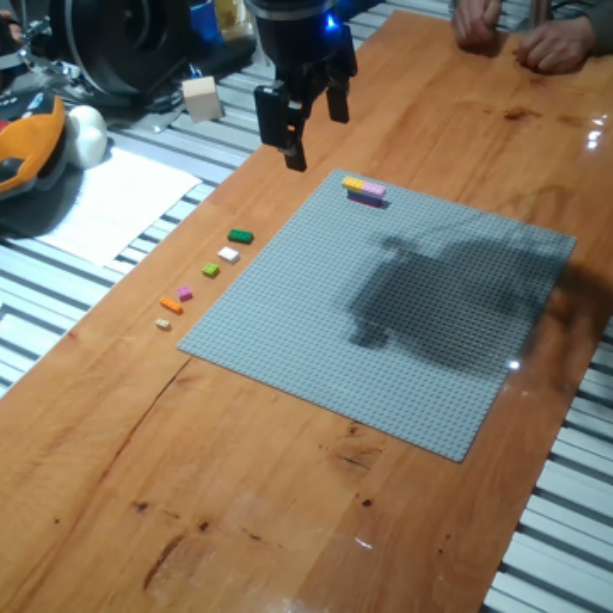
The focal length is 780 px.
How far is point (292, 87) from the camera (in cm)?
74.4
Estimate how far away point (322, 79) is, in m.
0.79
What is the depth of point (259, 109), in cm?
74.1
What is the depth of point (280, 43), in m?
0.72
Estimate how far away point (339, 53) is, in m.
0.82
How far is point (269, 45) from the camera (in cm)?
72.4
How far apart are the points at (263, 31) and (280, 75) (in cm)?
4.3
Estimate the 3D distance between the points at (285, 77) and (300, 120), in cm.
4.3
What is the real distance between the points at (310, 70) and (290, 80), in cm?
3.1
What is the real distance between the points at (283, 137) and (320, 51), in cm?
8.7
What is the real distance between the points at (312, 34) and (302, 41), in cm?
1.1
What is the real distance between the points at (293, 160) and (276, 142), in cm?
3.7
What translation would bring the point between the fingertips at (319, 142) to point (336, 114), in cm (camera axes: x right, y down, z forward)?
1.6, -3.4, 2.0
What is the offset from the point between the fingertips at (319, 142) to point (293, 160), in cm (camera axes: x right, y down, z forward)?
-2.0, 2.9, -4.8
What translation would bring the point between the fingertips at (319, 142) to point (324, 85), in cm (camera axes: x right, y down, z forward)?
1.1, -4.7, -4.8
